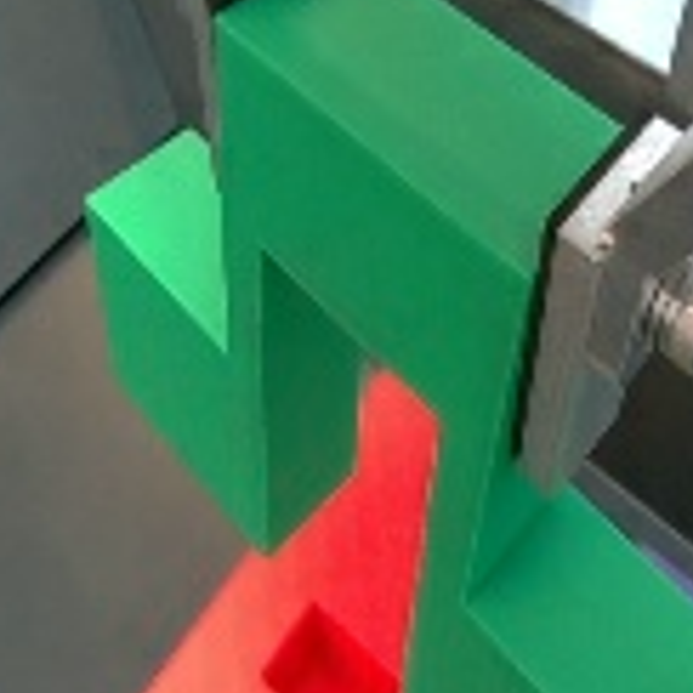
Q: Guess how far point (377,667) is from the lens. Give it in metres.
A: 0.356 m
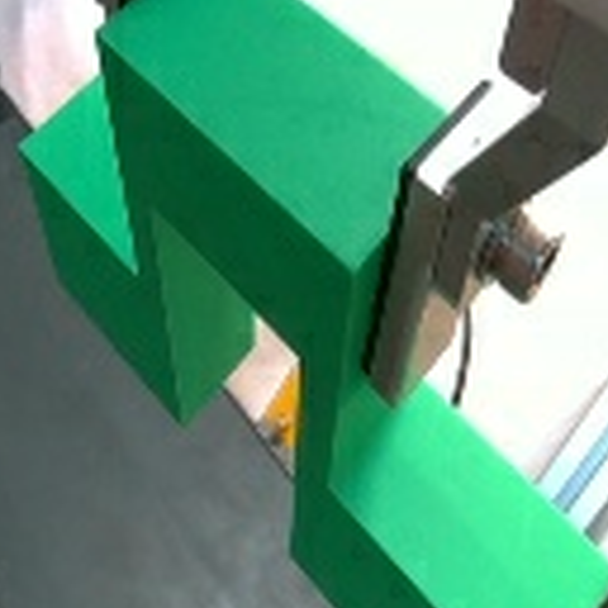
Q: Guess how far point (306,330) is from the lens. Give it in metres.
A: 0.131 m
